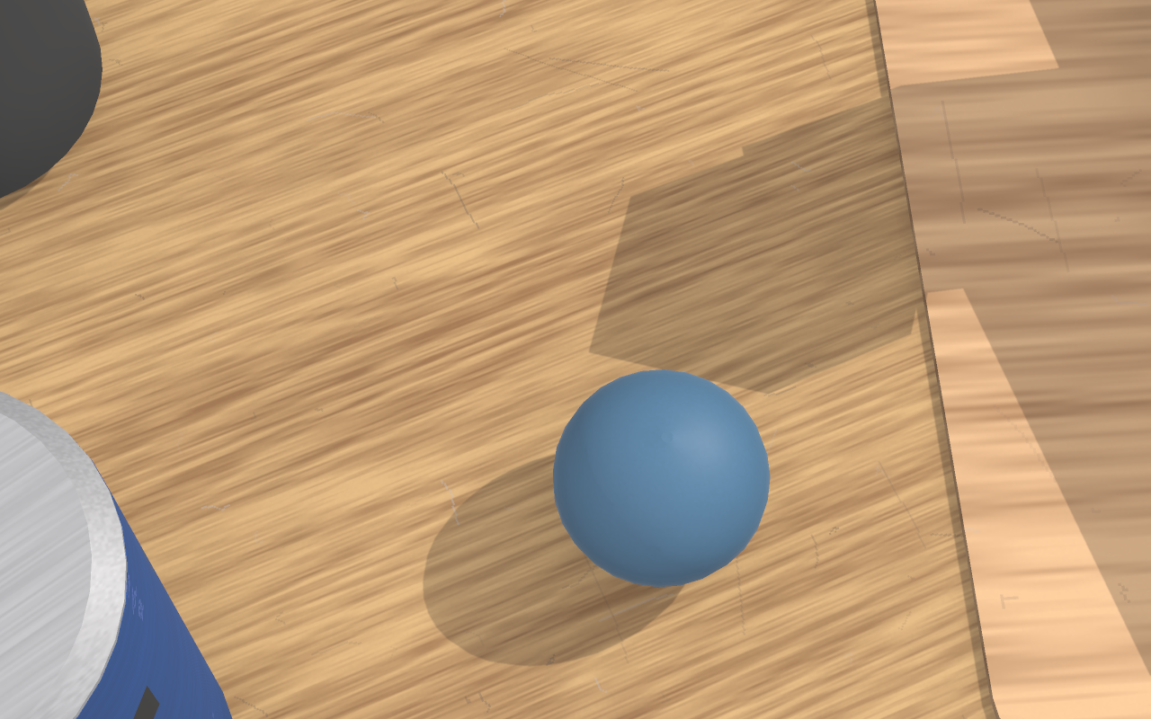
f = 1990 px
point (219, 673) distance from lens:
40 cm.
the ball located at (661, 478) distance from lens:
37 cm.
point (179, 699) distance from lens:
32 cm.
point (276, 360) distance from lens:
43 cm.
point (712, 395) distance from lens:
38 cm.
